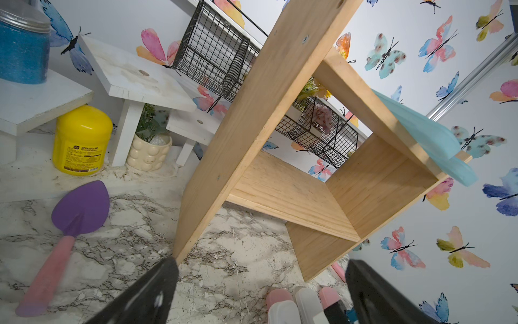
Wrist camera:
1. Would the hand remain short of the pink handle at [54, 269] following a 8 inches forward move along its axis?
Nope.
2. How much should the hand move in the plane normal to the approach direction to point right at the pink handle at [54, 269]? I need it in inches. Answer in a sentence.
It's 11.1 inches left and 5.6 inches down.
